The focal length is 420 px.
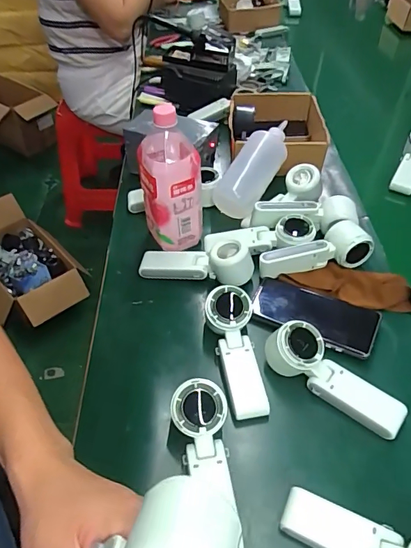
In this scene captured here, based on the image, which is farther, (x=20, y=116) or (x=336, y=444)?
(x=20, y=116)

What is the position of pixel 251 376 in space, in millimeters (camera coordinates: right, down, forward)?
(54, 122, 504)

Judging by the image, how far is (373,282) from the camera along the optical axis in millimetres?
607

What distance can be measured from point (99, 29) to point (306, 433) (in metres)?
1.263

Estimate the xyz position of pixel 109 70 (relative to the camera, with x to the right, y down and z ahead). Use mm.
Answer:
(-300, -633, 1306)

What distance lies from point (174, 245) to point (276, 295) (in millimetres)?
176

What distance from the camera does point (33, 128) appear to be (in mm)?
2111

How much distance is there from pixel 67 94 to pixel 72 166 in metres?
0.524

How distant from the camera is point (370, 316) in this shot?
55.9 centimetres

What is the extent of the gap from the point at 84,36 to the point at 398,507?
135.9 cm

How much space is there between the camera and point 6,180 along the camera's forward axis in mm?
2170

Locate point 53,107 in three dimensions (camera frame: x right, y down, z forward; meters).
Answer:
(-0.756, -0.831, 2.078)

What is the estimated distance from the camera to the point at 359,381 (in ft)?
1.625

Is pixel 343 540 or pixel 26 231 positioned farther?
pixel 26 231

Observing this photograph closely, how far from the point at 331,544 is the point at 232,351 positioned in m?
0.218

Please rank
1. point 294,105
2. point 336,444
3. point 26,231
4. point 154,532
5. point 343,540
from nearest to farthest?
1. point 154,532
2. point 343,540
3. point 336,444
4. point 294,105
5. point 26,231

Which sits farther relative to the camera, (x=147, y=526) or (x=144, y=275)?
(x=144, y=275)

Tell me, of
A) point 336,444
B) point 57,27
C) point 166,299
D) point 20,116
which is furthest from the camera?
point 20,116

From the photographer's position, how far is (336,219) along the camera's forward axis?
0.648 m

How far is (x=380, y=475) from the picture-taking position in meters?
0.445

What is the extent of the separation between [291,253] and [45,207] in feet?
5.326

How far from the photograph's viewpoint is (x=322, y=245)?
2.011 ft

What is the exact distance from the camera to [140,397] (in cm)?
49.8
